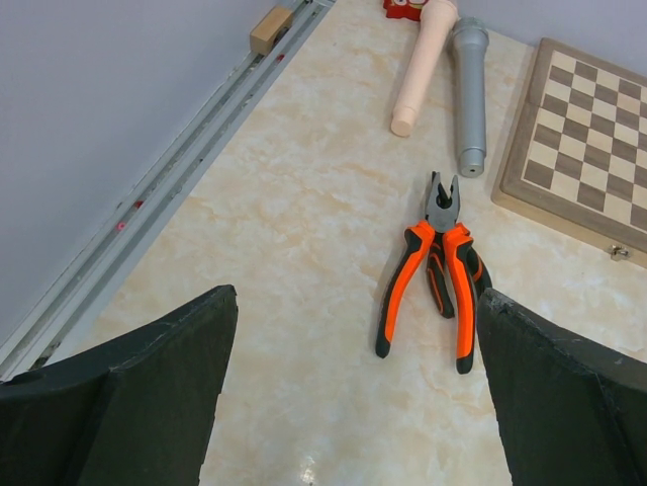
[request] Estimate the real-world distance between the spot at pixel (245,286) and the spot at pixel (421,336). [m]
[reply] 0.165 m
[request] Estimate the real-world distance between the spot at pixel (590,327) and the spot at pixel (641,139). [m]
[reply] 0.260 m
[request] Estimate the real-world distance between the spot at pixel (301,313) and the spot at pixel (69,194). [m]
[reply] 0.234 m
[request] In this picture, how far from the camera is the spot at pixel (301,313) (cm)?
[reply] 39.1 cm
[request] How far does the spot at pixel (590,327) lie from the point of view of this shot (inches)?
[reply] 16.1 in
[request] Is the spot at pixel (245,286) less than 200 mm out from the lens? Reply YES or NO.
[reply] NO
